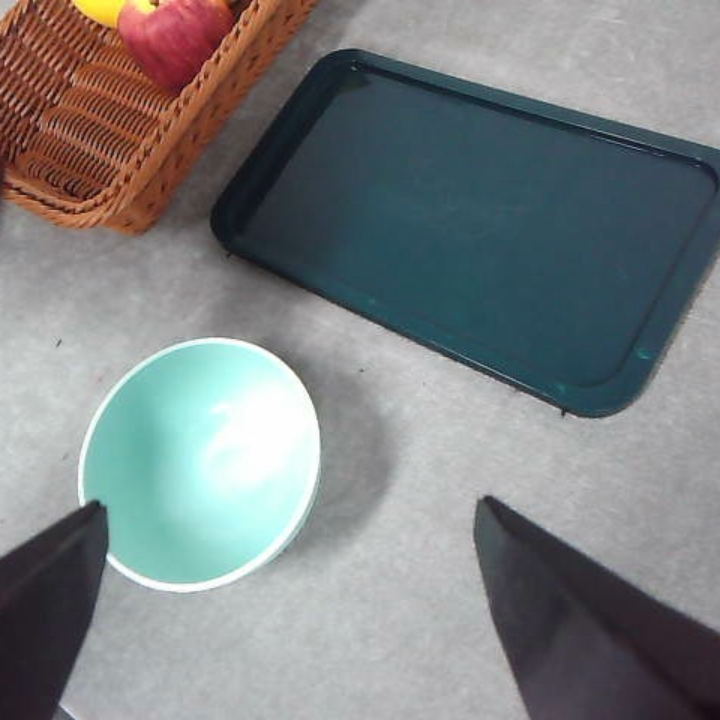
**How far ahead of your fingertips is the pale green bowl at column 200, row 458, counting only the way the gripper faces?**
Around 22.5 cm.

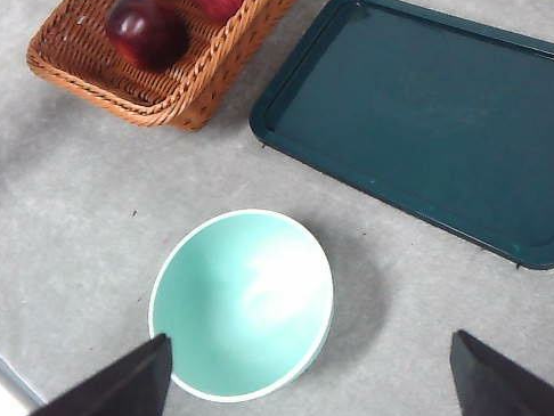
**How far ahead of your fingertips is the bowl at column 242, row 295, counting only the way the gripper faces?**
Around 22.7 cm.

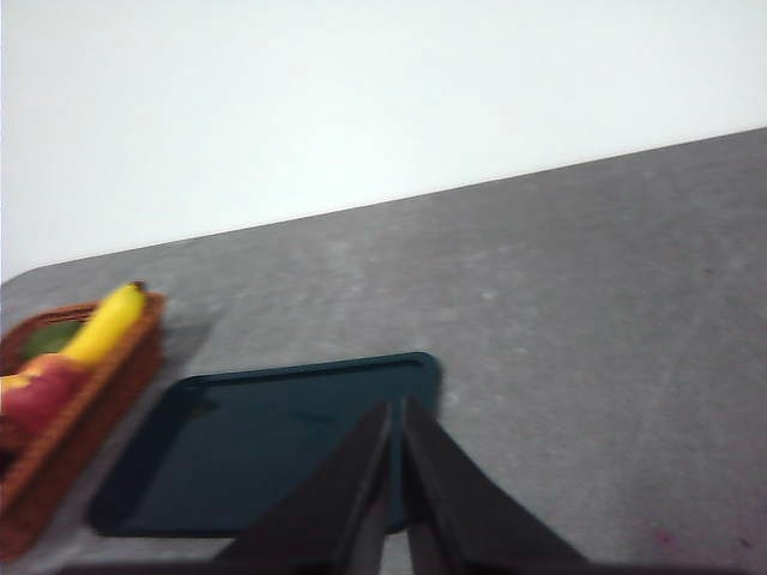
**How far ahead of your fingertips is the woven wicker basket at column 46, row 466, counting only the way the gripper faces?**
Around 23.3 cm.

